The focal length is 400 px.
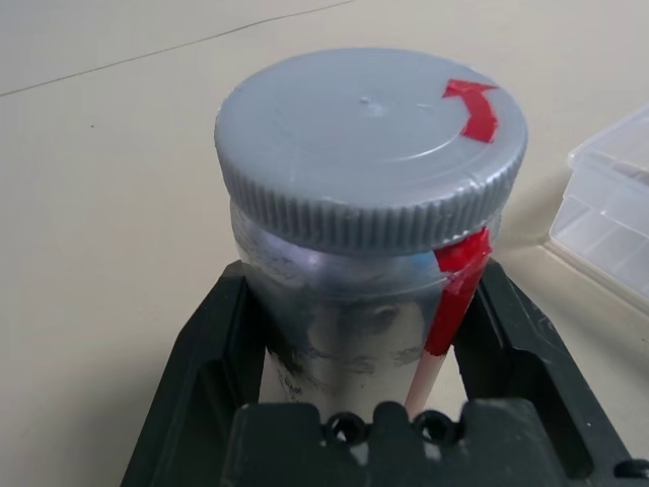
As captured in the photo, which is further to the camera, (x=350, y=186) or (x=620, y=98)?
(x=620, y=98)

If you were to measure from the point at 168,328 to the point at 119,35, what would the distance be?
0.32 meters

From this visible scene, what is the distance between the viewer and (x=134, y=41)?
352mm

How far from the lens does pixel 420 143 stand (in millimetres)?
67

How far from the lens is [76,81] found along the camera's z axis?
11.94 inches

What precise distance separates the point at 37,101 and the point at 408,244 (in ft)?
1.07

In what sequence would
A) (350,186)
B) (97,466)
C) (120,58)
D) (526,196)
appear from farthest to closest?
1. (120,58)
2. (526,196)
3. (97,466)
4. (350,186)

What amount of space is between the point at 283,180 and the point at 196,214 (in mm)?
163

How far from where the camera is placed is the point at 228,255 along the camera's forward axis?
195 mm

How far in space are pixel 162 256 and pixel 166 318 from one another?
0.04 metres

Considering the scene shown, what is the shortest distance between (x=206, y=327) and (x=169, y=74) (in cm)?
28.7

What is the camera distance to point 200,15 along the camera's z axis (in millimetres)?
386

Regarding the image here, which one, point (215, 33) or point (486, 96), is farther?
point (215, 33)

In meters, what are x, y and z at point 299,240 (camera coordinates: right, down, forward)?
(-0.005, -0.001, 0.066)

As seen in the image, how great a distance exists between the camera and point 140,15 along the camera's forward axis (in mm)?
389

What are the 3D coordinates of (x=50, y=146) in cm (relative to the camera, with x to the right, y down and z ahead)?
(-17.4, -6.2, 24.9)

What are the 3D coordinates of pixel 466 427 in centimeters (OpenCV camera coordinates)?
(2.1, 2.8, 6.0)

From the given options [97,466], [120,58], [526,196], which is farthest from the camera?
[120,58]

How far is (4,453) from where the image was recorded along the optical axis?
0.446 ft

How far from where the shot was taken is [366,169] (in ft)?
0.21

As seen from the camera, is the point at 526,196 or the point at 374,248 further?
the point at 526,196

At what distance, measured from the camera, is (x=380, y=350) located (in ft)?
0.28

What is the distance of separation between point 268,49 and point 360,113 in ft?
1.02
